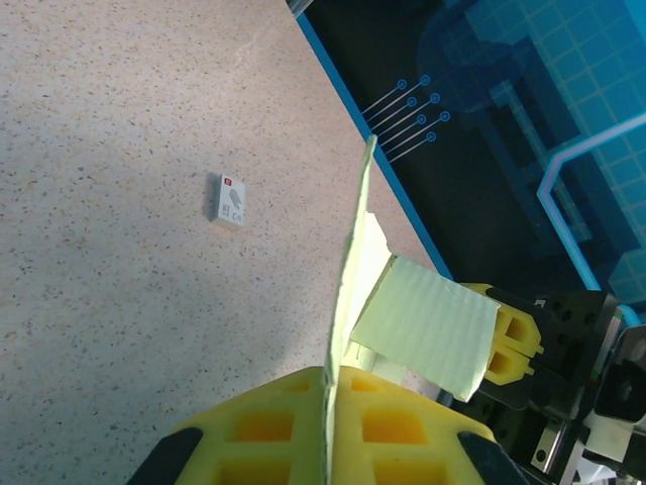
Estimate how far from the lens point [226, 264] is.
400 mm.

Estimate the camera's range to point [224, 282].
390 mm.

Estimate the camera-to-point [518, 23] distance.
604 mm.

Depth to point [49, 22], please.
360 mm.

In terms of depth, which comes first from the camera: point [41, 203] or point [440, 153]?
Point [41, 203].

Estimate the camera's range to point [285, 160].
534 mm.

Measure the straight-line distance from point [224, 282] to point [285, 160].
214 mm.

